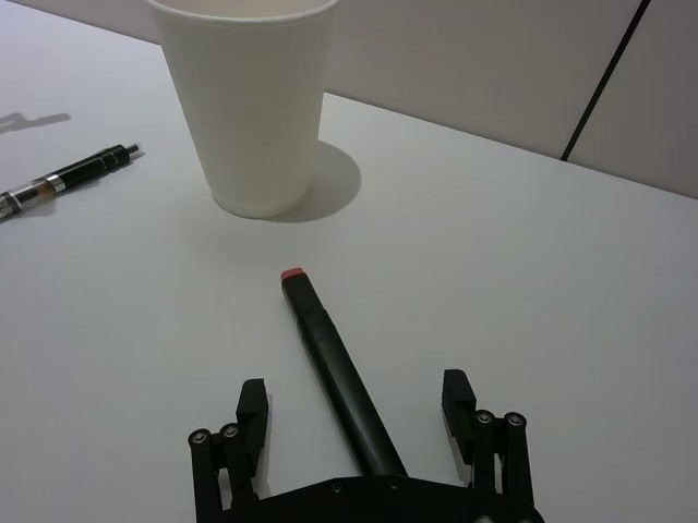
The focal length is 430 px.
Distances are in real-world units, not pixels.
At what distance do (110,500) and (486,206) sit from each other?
0.252 meters

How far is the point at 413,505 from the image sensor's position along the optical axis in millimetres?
108

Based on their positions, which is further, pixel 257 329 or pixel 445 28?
pixel 445 28

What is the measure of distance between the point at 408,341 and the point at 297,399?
6.2cm

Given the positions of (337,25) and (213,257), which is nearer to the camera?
(213,257)

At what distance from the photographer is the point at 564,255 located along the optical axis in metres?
0.257

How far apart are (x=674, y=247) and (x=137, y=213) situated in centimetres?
33.2

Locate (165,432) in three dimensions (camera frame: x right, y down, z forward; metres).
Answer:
(-0.076, 0.072, 0.180)

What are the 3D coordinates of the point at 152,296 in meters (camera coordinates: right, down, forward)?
(-0.101, 0.018, 0.224)

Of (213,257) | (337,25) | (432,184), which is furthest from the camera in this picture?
(337,25)

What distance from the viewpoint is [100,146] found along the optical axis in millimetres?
303

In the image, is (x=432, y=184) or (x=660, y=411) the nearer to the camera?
(x=660, y=411)

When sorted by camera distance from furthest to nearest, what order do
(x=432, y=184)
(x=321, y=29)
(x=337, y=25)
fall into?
(x=337, y=25) > (x=432, y=184) > (x=321, y=29)

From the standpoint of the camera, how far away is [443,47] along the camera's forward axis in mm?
310

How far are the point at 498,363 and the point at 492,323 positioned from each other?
0.023 m

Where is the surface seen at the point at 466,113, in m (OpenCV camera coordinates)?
(0.095, -0.118, 0.339)

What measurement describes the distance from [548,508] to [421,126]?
267mm

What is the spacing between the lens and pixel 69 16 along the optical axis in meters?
0.437

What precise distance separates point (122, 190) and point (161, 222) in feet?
0.140

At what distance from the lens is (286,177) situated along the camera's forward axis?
0.822 feet

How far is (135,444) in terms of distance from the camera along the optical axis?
6.92 inches

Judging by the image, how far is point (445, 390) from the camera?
0.562 ft

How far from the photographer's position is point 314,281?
0.779 feet
